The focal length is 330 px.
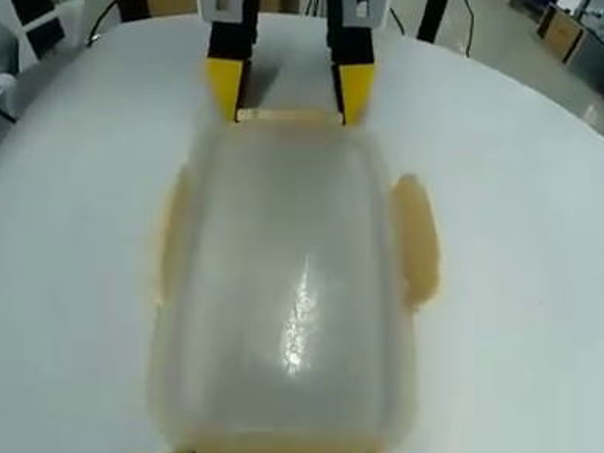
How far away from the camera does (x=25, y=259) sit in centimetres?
14.9

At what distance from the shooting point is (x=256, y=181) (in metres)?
0.18

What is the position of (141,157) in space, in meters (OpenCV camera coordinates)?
(-0.101, -0.049, 0.194)

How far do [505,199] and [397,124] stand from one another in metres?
0.09

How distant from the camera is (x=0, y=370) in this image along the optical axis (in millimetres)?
112

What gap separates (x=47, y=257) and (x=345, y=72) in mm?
200

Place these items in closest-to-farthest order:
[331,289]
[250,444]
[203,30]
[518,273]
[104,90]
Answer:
[250,444] < [331,289] < [518,273] < [104,90] < [203,30]

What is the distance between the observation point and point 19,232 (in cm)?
15.9

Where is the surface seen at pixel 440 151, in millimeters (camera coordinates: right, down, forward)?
(98, -58, 220)

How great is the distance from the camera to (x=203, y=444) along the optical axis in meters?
0.11

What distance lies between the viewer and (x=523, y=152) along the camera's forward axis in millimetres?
242

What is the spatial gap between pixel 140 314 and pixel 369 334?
10.8 centimetres

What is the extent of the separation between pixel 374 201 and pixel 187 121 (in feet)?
0.45

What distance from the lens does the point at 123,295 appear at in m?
0.14

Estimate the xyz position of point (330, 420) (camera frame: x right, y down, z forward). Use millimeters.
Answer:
(13, 78, 118)

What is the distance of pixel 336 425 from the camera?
0.12 m

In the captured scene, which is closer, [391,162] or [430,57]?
[391,162]

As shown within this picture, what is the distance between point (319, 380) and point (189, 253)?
0.278ft

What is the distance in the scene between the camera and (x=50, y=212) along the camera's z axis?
0.552ft

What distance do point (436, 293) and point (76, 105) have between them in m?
0.31

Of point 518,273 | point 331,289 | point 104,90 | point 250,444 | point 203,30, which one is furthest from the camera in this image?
point 203,30

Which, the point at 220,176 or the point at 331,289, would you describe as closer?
the point at 331,289

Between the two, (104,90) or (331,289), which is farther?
(104,90)
